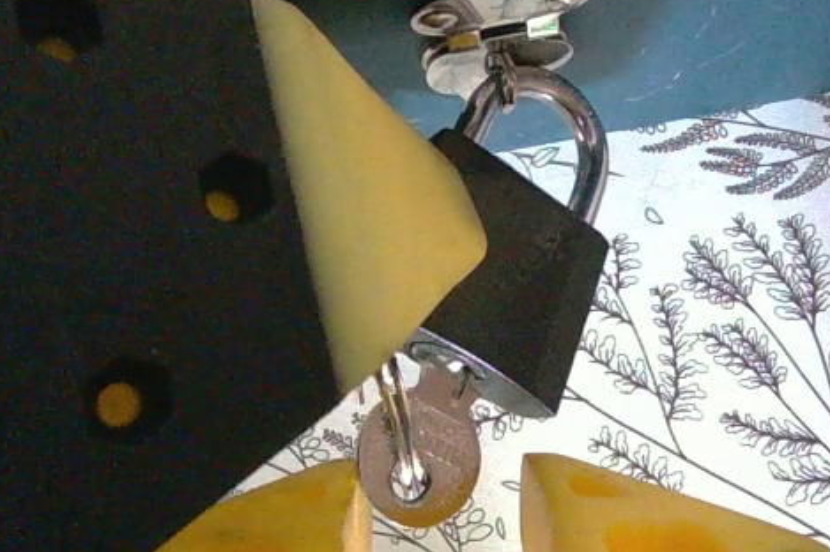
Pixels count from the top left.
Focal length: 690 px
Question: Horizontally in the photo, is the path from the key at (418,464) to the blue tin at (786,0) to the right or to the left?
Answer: Right

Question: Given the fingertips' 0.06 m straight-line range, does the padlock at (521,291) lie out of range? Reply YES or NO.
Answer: NO

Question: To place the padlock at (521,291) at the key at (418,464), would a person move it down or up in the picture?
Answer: Down

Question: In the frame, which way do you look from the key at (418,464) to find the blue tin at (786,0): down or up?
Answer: Up

